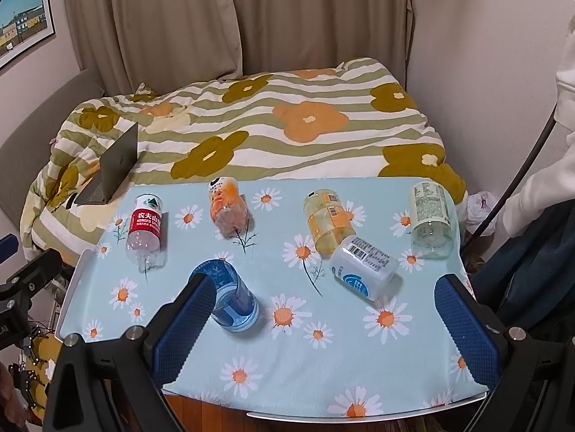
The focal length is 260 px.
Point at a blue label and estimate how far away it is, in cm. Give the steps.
Pixel: (354, 282)
Endpoints: (346, 274), (368, 292)
Apparent size = √((368 - 346)² + (292 - 274)²) = 28 px
True size ≈ 3.5 cm
Depth = focal length × true size / apparent size = 260 × 3.5 / 28 = 32.5 cm
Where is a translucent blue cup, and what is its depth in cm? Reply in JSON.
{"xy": [236, 311], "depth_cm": 28.0}
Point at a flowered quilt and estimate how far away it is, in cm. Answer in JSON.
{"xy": [347, 120], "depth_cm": 96.1}
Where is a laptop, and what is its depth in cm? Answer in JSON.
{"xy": [117, 160], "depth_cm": 75.4}
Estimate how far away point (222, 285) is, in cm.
26.4
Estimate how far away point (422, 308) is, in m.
0.319
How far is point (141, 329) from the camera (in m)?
0.065
